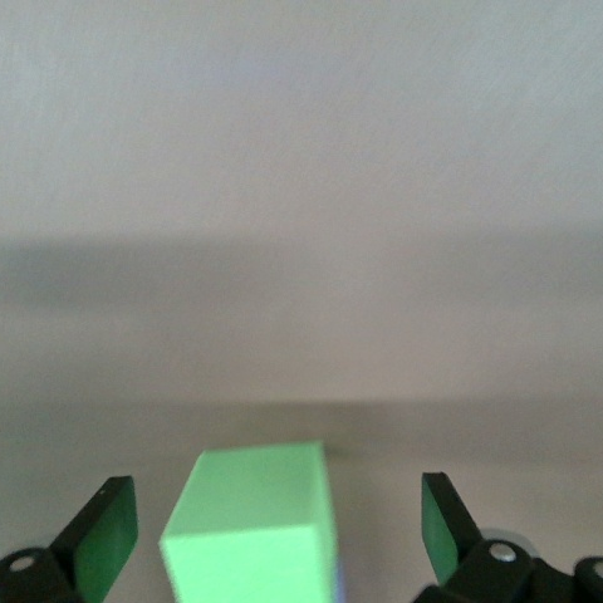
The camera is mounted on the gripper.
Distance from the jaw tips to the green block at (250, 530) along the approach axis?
0.8 centimeters
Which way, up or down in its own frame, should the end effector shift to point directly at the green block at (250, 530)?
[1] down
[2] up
1
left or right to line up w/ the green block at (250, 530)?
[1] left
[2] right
1
